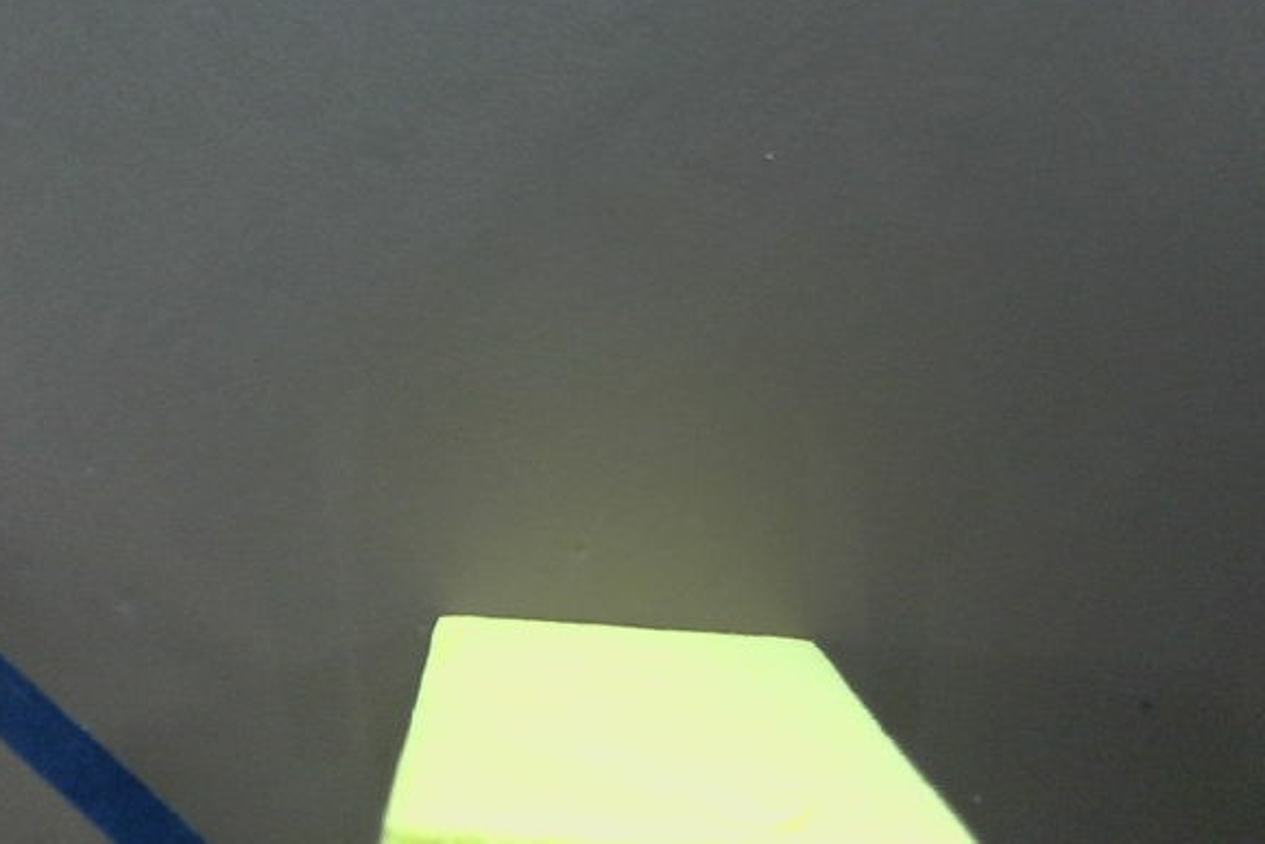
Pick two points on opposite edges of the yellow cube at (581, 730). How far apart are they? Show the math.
Physical size ≈ 6.1 cm
Opposite edges: (408, 730), (882, 730)
Size in pixels = 882 - 408 = 474 px
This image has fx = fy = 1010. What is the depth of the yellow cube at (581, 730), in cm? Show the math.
Distance = focal length · physical size / size in pixels = 1010 · 6.1 / 474 = 13.0 cm
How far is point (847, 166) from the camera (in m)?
0.158
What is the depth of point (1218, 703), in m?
0.163
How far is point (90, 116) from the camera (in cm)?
15.1
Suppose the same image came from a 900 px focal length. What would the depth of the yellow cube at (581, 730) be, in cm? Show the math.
Distance = focal length · physical size / size in pixels = 900 · 6.1 / 474 = 11.6 cm
